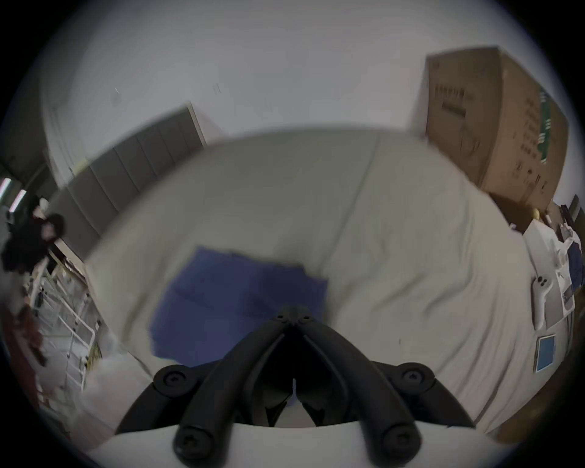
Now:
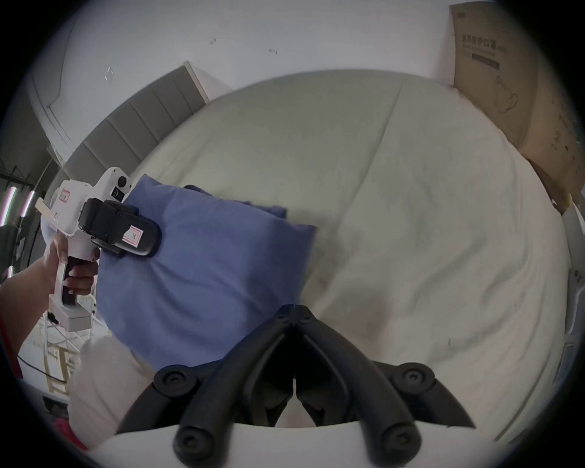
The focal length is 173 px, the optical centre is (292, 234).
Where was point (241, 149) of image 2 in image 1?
[246, 202]
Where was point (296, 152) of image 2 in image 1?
[292, 210]
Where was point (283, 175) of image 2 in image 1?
[283, 229]
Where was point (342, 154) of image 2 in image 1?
[326, 211]
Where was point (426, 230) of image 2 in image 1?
[386, 265]
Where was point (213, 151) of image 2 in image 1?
[219, 200]
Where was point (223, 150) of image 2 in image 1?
[229, 201]
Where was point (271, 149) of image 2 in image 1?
[271, 205]
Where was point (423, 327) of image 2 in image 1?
[386, 330]
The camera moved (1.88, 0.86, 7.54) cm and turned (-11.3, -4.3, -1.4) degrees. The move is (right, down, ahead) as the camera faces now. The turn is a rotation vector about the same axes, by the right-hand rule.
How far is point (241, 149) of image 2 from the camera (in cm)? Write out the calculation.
Same point in image 1: (246, 202)
Lens distortion: too large to triangulate
Depth by eye ≈ 27.6 cm
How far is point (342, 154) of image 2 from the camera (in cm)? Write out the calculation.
Same point in image 1: (326, 211)
Lens distortion: too large to triangulate
Depth by eye ≈ 20.1 cm
